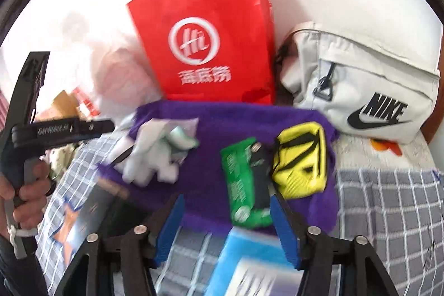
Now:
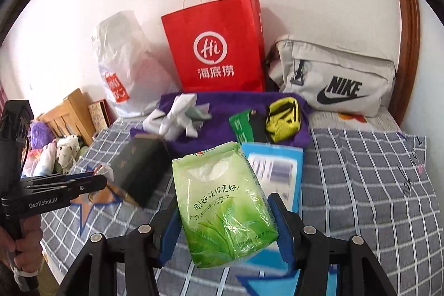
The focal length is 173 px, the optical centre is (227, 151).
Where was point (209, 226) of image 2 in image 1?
out of view
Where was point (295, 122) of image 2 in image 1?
[319, 178]
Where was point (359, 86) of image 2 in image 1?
[403, 109]
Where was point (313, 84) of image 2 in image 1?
[346, 101]
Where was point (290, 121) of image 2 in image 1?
[310, 171]
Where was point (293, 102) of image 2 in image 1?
[317, 132]
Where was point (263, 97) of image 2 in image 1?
[273, 113]
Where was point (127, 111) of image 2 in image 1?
hidden
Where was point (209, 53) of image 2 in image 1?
[191, 49]
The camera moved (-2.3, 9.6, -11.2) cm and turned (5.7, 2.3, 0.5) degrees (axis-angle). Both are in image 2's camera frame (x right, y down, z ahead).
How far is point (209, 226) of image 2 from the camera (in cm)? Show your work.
Same point in image 1: out of view, so can't triangulate
Depth by eye ≈ 8.9 cm
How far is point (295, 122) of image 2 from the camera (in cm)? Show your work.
Same point in image 1: (319, 178)
Lens distortion: too large to triangulate
Depth by eye ≈ 28.1 cm
